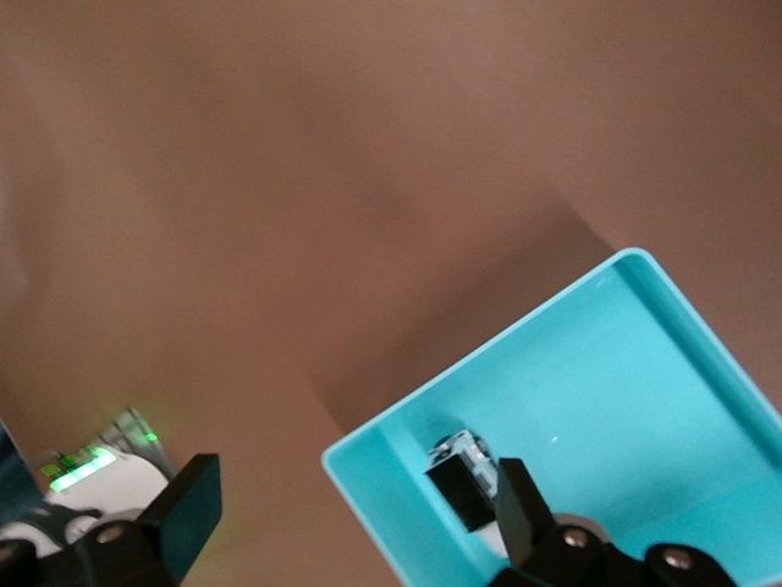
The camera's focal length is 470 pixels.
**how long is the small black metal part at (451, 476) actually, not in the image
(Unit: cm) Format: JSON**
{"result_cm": 6.9}

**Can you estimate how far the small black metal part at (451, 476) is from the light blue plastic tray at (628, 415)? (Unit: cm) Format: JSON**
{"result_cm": 17.1}

